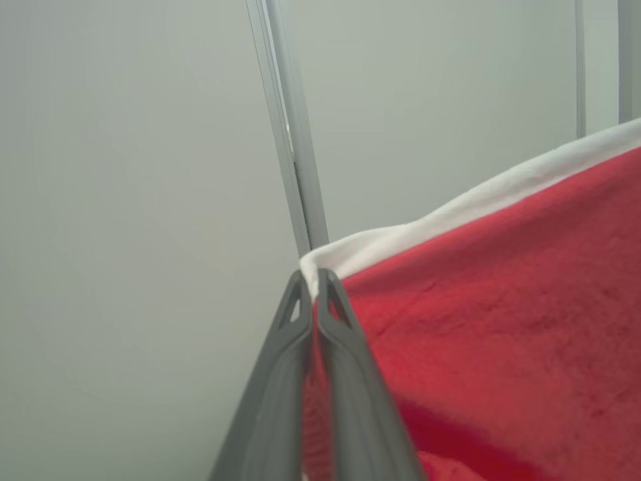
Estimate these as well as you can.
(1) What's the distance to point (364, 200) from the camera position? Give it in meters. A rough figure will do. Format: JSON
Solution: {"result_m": 0.74}
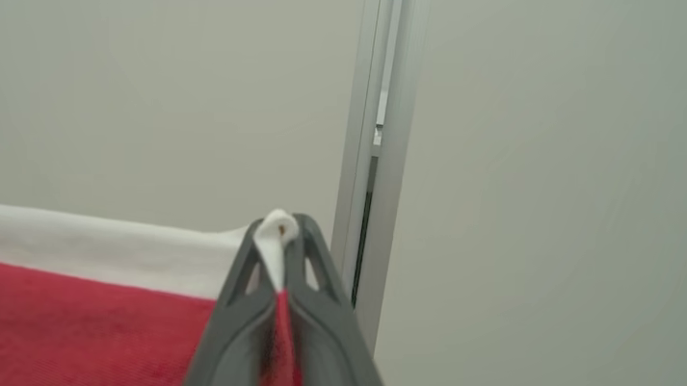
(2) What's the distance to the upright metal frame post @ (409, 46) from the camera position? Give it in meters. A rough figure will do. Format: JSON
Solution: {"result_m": 0.61}
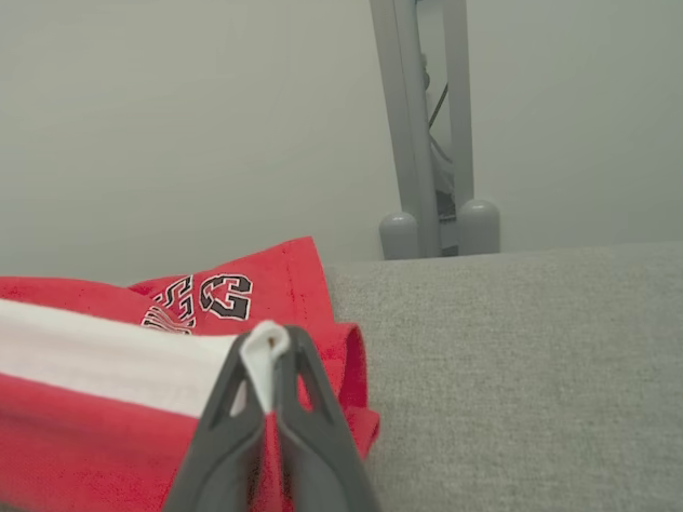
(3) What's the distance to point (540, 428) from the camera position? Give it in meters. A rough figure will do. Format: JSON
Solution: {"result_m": 0.17}
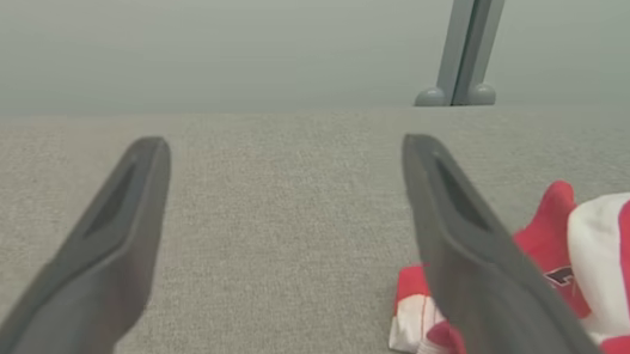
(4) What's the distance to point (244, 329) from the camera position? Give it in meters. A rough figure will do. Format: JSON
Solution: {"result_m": 0.27}
